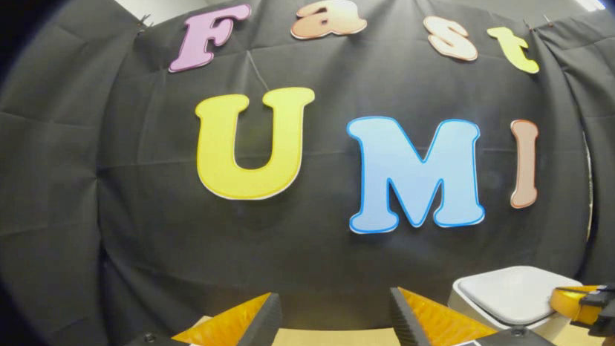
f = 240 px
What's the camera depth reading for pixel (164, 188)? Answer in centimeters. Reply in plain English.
The depth of pixel (164, 188) is 63.3 cm.
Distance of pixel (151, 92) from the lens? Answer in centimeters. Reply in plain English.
The distance from the camera to pixel (151, 92) comes out to 67.7 cm.
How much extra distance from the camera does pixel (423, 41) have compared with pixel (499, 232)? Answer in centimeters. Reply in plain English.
Subtracting the depth of pixel (499, 232) from that of pixel (423, 41) gives 8.0 cm.
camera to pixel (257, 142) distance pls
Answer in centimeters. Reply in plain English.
Pixel (257, 142) lies at roughly 61.6 cm from the camera.
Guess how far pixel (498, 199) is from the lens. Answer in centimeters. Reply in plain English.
The camera sees pixel (498, 199) at a depth of 52.8 cm.
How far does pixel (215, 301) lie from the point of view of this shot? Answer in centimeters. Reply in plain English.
The z-distance from the camera to pixel (215, 301) is 59.2 cm.
